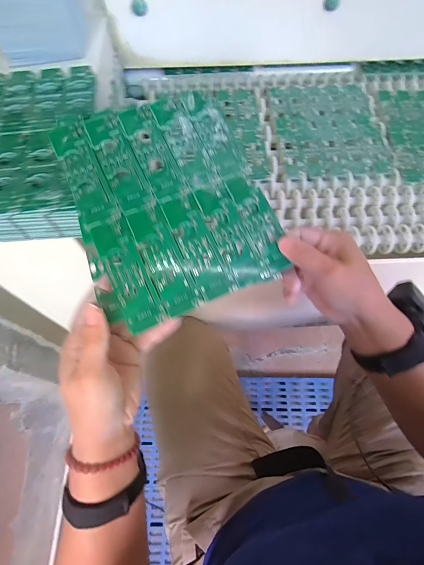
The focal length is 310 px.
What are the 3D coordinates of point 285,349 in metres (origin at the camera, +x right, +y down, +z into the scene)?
(0.310, 0.283, 1.329)

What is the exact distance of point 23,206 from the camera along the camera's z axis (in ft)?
0.94

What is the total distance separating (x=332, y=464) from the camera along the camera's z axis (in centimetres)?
48.8

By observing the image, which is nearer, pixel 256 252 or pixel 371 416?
pixel 256 252

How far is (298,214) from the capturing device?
459 millimetres

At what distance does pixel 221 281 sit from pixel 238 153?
0.14 meters

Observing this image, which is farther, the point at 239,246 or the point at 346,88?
the point at 346,88

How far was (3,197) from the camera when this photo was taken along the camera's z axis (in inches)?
11.52

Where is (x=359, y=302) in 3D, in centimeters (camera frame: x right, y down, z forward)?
(12.9, 1.7, 27.4)

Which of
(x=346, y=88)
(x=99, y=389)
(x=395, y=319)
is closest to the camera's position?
(x=99, y=389)

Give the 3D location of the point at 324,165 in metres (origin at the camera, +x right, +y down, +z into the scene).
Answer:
(0.176, -0.182, 0.489)

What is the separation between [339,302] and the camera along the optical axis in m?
0.28

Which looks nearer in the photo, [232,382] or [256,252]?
[256,252]

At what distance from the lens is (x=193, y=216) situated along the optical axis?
295 mm

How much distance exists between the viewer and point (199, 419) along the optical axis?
0.48 meters

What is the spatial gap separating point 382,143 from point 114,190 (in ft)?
1.50

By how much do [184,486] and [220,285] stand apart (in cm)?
36.1

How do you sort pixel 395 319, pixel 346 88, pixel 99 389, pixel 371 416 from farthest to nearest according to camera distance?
pixel 346 88
pixel 371 416
pixel 395 319
pixel 99 389

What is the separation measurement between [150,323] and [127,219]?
3.83 inches

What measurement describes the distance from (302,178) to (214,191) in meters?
0.24

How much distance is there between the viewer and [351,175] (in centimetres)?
49.0

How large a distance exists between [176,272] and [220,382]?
30.5 centimetres

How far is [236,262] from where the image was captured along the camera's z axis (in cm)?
29.1
